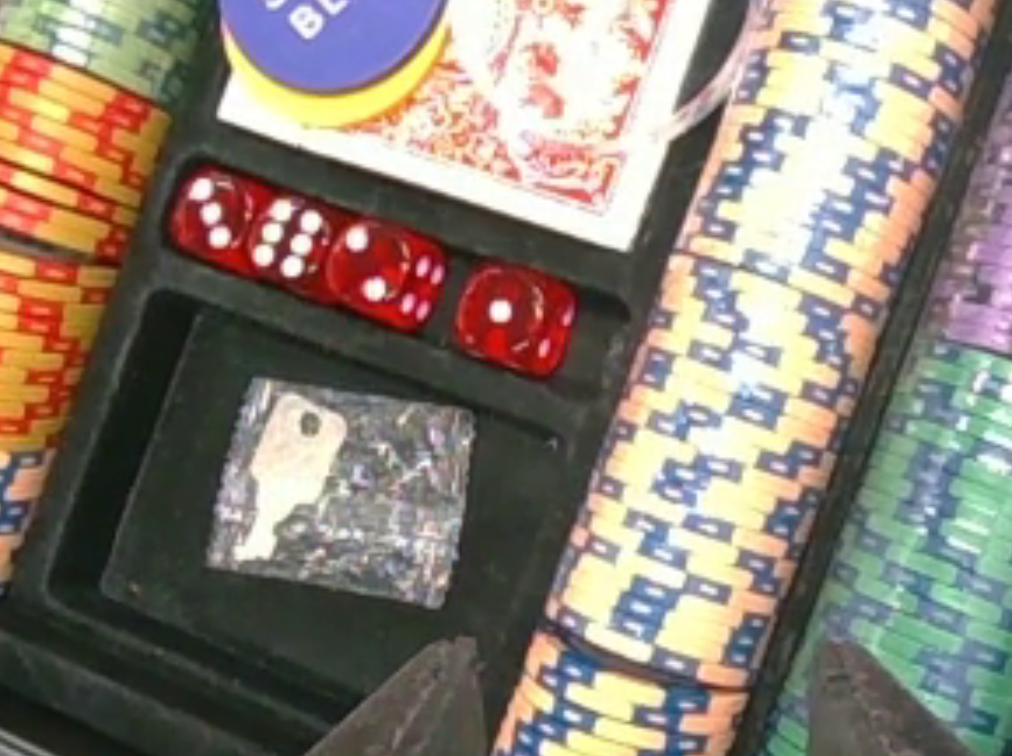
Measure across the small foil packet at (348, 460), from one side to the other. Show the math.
Physical size: about 4.0 cm
Edges: (325, 585), (361, 393)
Size in pixels = sqrt((361 - 325)^2 + (585 - 393)^2) = 195 px
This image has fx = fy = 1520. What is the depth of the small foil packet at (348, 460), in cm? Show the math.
Depth = focal length * physical size / size in pixels = 1520 * 4.0 / 195 = 31.2 cm
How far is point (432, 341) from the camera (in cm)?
29.9
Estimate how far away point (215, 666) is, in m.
0.303
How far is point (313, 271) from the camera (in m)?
0.294
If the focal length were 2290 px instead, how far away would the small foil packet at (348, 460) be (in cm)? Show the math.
Depth = focal length * physical size / size in pixels = 2290 * 4.0 / 195 = 47.0 cm
